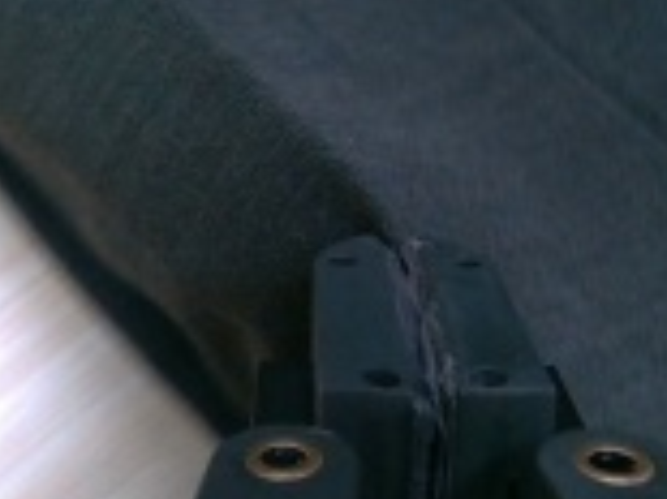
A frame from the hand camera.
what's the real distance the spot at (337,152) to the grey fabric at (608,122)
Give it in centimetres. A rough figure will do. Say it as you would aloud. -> seven centimetres
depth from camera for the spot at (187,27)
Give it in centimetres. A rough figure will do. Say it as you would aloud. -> sixteen centimetres
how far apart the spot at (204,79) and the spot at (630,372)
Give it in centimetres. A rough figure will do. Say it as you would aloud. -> nine centimetres
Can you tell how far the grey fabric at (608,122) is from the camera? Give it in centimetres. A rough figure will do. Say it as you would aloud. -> nineteen centimetres
